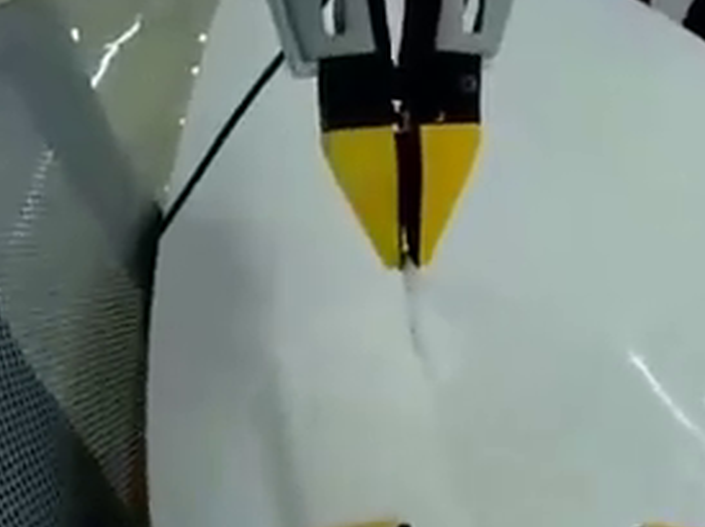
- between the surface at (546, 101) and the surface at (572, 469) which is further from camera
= surface at (546, 101)
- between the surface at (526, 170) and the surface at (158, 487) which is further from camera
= surface at (526, 170)
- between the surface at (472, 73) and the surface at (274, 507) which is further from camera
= surface at (274, 507)
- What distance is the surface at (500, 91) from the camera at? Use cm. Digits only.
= 55.9
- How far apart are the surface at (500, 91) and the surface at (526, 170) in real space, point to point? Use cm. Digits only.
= 16.8
